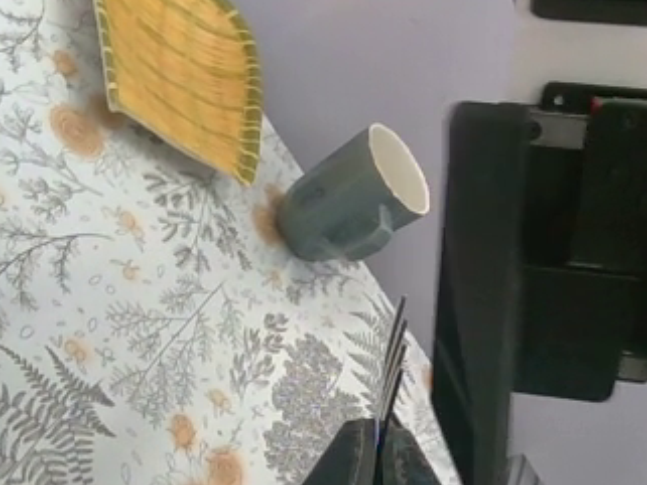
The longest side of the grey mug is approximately 5 inches.
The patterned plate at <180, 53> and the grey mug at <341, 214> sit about 7 inches from each other.
